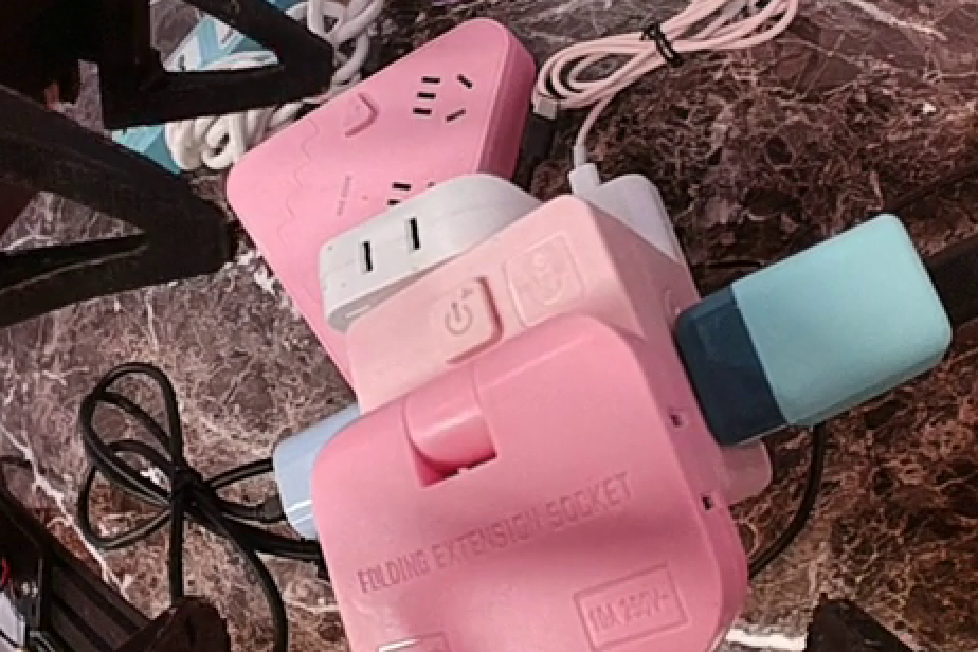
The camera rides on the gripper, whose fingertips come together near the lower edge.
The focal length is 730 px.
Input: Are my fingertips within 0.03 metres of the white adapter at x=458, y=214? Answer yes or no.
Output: No
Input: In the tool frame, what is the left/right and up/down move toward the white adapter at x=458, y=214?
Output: Left by 0.012 metres / up by 0.038 metres
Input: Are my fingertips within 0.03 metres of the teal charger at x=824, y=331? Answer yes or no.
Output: No
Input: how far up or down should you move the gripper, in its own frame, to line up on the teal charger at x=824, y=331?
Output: Up by 0.032 metres
